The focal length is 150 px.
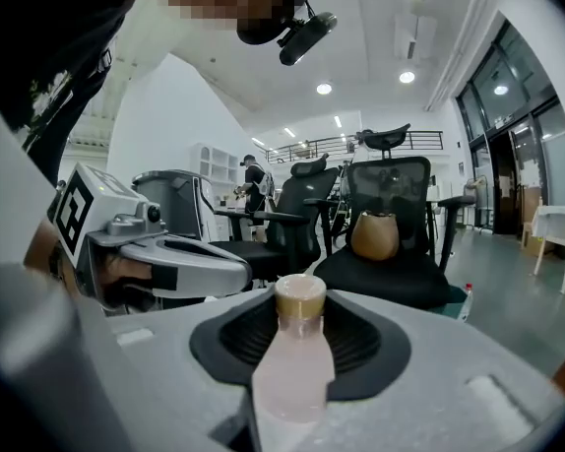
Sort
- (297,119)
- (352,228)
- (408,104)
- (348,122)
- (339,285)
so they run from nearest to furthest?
1. (339,285)
2. (352,228)
3. (408,104)
4. (348,122)
5. (297,119)

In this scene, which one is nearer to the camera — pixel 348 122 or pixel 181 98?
pixel 181 98

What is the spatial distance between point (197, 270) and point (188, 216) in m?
1.336

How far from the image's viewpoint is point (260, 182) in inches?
92.69

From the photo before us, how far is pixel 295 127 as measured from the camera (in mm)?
6031

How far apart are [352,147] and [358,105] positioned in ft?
5.586

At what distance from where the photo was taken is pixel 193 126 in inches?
86.61

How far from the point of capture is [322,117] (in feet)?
17.069

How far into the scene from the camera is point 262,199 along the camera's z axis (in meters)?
2.410

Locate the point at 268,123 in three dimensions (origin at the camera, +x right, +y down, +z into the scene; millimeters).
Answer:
(-781, -4905, 6249)

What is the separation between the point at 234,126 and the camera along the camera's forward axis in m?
3.128

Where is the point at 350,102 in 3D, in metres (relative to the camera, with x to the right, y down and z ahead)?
(2.528, -4.728, 4.249)

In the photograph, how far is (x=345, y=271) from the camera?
0.565 metres

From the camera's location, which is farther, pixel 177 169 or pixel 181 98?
pixel 181 98

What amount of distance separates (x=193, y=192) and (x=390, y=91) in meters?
6.654

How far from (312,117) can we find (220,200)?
541.2 centimetres

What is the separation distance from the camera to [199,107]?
2.199 meters
